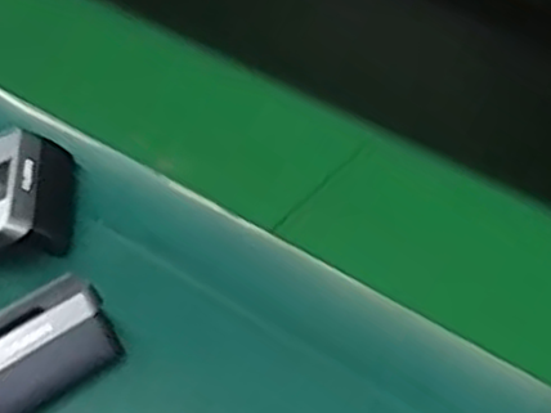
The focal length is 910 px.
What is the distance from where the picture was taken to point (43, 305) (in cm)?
42.0

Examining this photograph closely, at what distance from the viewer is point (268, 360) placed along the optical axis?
0.443 meters

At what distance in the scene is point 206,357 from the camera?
439mm

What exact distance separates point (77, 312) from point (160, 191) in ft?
0.354

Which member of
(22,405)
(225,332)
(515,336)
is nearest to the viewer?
(22,405)

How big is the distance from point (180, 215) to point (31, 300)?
98 mm

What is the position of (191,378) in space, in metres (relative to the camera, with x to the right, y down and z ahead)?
(-0.038, 0.079, 0.429)

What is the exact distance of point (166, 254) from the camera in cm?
48.0

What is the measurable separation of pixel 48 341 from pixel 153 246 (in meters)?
0.088

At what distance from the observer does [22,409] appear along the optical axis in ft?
1.326

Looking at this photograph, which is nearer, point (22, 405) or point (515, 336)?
point (22, 405)

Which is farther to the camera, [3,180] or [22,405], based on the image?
[3,180]

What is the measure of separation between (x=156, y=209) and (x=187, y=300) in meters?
0.061

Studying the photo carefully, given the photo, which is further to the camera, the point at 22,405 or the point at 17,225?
the point at 17,225

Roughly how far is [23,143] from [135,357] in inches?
5.38

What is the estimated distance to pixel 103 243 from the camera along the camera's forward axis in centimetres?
48.0

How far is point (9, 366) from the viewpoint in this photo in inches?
15.84

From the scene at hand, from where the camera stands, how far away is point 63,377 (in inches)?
16.25

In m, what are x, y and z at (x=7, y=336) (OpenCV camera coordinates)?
(-0.114, 0.055, 0.406)

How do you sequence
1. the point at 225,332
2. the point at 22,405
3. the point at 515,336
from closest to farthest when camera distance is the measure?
the point at 22,405 < the point at 225,332 < the point at 515,336

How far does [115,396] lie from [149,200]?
4.76 inches

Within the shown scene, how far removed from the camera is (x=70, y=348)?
414mm

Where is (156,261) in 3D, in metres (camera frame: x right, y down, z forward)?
(-0.060, 0.028, 0.476)
